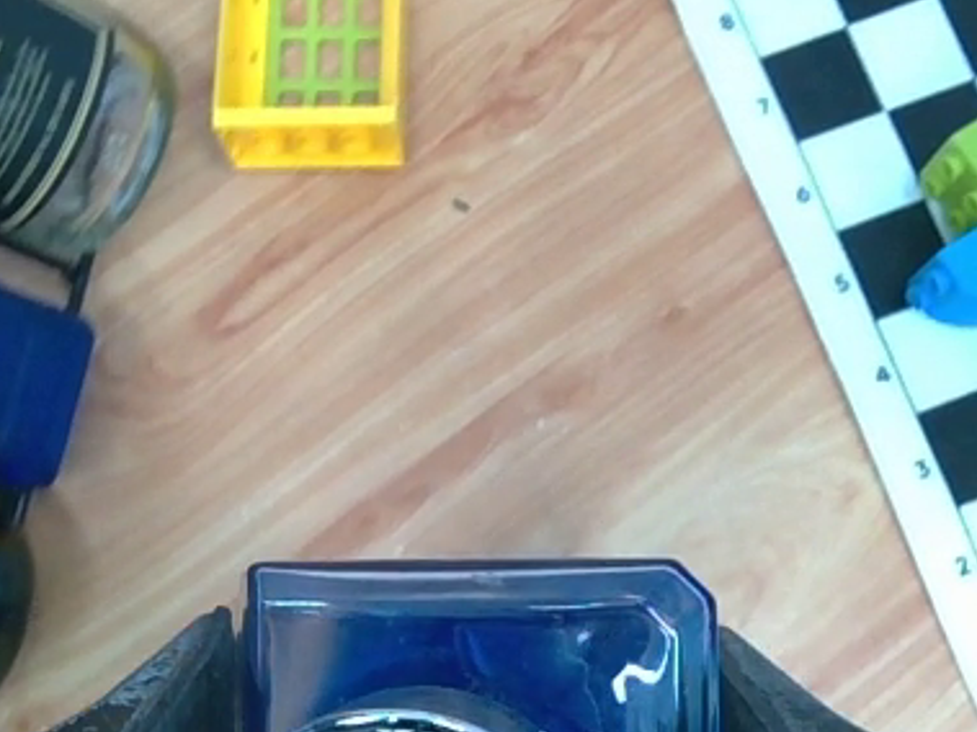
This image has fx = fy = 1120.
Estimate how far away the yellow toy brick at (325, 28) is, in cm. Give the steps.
Physical size ≈ 6.7 cm
Endpoints: (221, 27), (401, 29)
Size in pixels = √((401 - 221)² + (29 - 27)²) = 180 px
Depth = focal length · physical size / size in pixels = 1120 · 6.7 / 180 = 41.7 cm
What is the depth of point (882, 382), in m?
0.41
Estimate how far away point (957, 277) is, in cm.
37.8
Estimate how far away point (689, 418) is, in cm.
40.5
